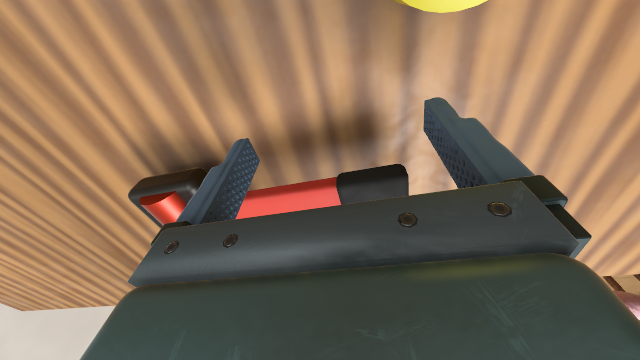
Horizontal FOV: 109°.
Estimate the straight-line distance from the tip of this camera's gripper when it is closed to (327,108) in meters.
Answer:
0.039

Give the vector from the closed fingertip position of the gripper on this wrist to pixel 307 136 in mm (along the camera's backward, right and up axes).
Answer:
(-46, -19, 7)

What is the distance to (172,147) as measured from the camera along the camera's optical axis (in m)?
0.211

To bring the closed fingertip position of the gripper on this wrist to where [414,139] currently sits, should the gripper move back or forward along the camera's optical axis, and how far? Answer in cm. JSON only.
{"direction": "forward", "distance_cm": 4.3}

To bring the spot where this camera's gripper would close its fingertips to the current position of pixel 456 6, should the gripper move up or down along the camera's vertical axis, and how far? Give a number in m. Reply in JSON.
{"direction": "up", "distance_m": 0.039}

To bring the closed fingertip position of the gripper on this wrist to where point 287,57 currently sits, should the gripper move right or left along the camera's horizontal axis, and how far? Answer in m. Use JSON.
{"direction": "left", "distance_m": 0.031}

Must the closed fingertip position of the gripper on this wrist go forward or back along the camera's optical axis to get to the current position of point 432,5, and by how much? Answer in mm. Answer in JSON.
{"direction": "back", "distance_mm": 58}

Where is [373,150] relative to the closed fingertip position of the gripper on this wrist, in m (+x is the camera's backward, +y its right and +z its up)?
(-0.052, 0.038, -0.004)

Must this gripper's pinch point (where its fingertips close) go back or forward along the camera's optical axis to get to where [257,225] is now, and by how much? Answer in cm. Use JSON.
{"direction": "back", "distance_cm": 7.9}

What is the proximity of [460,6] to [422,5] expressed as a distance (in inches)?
0.59

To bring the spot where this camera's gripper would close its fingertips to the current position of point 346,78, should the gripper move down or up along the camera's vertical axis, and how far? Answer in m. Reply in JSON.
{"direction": "up", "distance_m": 0.042}

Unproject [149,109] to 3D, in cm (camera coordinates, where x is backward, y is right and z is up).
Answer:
(-18.7, -13.9, 5.7)

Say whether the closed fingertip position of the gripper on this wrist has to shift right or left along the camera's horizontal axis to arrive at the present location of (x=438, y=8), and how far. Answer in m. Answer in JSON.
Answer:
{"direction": "right", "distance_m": 0.039}

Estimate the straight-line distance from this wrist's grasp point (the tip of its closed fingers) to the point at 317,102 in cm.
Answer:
4.1

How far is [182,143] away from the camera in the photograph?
20.7 cm

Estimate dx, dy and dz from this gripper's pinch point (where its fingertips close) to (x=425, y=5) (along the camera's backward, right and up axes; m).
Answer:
(0.057, 0.034, 0.040)

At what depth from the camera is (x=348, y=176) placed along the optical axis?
0.532 feet

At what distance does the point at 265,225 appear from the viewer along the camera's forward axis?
0.069 m
